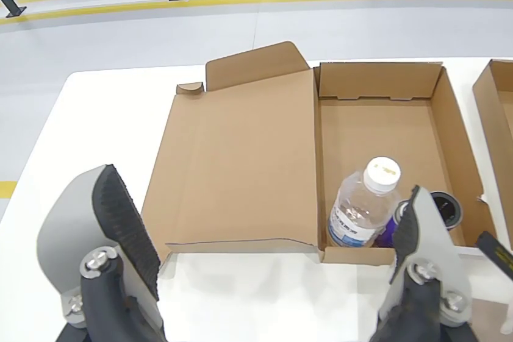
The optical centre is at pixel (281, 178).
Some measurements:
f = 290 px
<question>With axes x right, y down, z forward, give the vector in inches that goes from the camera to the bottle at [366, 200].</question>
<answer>(3.5, 0.9, 11.3)</answer>
